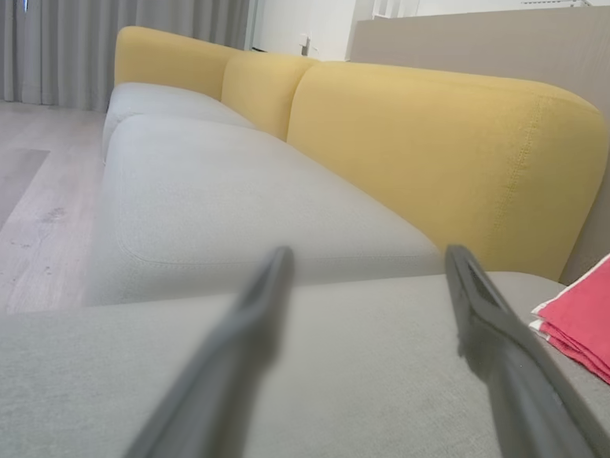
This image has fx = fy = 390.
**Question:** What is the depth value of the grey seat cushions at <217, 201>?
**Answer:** I'd say 0.648 m.

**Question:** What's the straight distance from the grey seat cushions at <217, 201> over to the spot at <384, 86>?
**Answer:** I'd say 0.627 m.

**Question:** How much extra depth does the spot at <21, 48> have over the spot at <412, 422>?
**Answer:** Approximately 2.661 m.

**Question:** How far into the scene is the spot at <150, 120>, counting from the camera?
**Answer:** The spot at <150, 120> sits about 1.274 m away.

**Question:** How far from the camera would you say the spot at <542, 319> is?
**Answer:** 0.379 m, roughly.

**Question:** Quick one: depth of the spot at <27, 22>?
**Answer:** About 2.844 m.

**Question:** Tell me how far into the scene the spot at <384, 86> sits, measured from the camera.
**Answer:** 1.031 m.

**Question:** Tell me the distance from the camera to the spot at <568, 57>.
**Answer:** Somewhere near 0.834 m.

